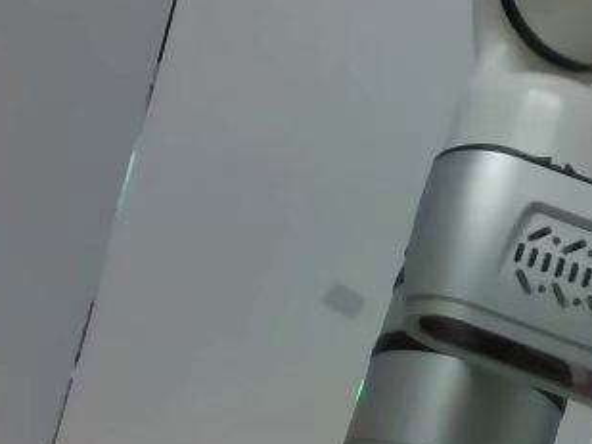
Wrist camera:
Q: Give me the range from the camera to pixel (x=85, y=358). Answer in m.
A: about 0.937 meters
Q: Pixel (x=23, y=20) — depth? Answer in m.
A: about 0.773 meters
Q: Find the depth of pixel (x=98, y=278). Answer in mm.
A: about 944 millimeters
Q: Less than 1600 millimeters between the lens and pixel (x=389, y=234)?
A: yep
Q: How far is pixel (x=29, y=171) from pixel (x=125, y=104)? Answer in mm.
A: about 135 millimeters
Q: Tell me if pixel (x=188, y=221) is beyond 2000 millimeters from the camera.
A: nope
